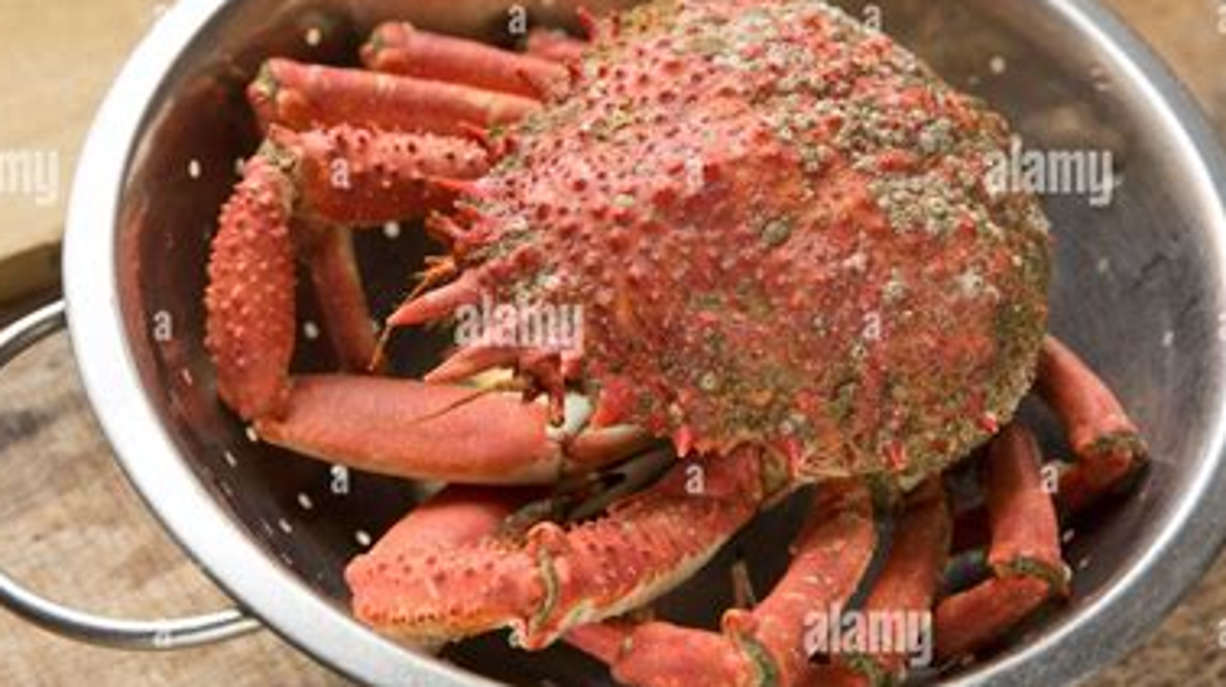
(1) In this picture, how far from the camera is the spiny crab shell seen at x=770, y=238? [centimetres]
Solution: It's roughly 72.2 cm from the lens.
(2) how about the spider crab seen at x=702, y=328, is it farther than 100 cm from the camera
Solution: No.
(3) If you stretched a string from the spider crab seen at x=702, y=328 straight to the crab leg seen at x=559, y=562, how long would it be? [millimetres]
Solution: It's about 64 mm.
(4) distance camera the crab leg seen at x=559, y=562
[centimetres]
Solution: That's 71.5 cm.
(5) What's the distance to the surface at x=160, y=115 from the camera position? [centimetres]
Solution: It's roughly 76.7 cm from the lens.
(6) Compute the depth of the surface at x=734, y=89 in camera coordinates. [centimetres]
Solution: Estimated at 73.3 cm.
